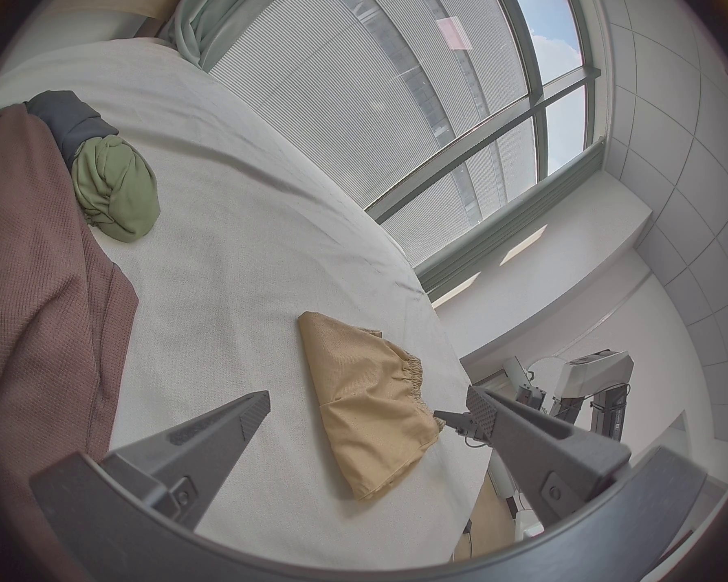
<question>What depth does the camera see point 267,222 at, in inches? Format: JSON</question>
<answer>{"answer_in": 14}</answer>
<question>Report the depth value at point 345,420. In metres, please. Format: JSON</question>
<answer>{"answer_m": 0.21}</answer>
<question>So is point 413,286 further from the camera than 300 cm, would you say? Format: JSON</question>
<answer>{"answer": false}</answer>
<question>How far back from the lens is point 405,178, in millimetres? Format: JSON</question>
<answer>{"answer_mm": 1365}</answer>
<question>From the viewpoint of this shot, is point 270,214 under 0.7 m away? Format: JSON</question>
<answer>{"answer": true}</answer>
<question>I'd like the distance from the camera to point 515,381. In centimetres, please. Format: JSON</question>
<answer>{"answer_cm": 176}</answer>
